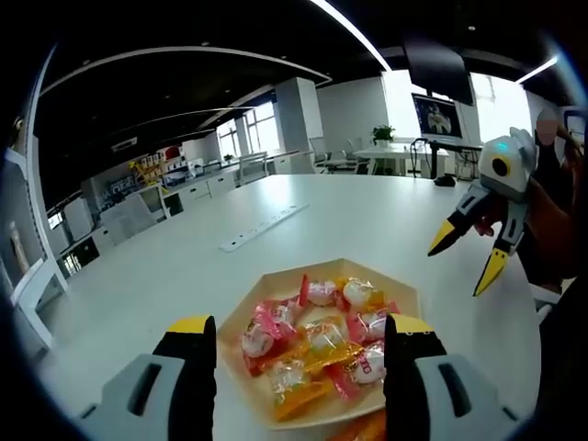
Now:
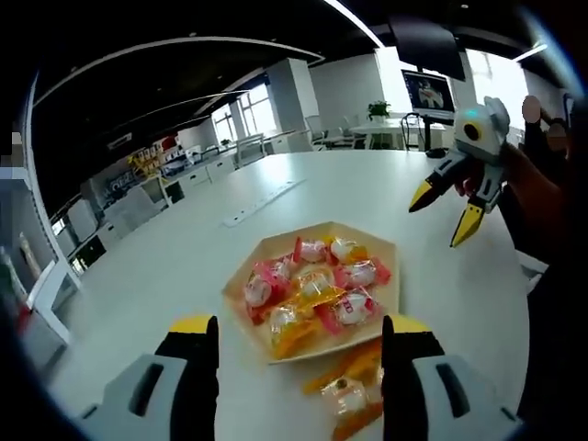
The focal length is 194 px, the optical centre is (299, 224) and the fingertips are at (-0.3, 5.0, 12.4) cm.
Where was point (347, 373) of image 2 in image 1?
[361, 437]
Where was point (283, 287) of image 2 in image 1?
[287, 337]
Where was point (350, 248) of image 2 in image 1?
[368, 295]
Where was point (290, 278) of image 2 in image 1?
[295, 325]
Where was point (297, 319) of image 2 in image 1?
[304, 380]
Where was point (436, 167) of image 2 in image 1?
[459, 205]
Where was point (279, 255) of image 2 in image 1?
[283, 297]
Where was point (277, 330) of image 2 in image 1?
[280, 390]
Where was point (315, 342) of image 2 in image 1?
[326, 404]
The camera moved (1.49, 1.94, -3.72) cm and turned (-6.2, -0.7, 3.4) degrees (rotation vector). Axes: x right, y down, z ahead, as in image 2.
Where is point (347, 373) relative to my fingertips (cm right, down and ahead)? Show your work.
In image 1: (361, 437)
Lens distortion: too large to triangulate
Estimated depth ≈ 11.9 cm
Right of the camera ≈ 3.9 cm
Down from the camera ≈ 12.1 cm
Offset = (right, down, depth) - fingertips = (3.9, 12.1, 11.9) - (-0.3, 5.0, 12.4) = (4.2, 7.1, -0.5) cm
Would closing now pinch that exact spot? no
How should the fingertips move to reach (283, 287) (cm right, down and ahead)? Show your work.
In image 1: (287, 337)
Lens distortion: too large to triangulate
Estimated depth ≈ 21.3 cm
Right of the camera ≈ -1.9 cm
Down from the camera ≈ 7.2 cm
Offset = (right, down, depth) - fingertips = (-1.9, 7.2, 21.3) - (-0.3, 5.0, 12.4) = (-1.6, 2.2, 8.9) cm
Would closing now pinch that exact spot? no
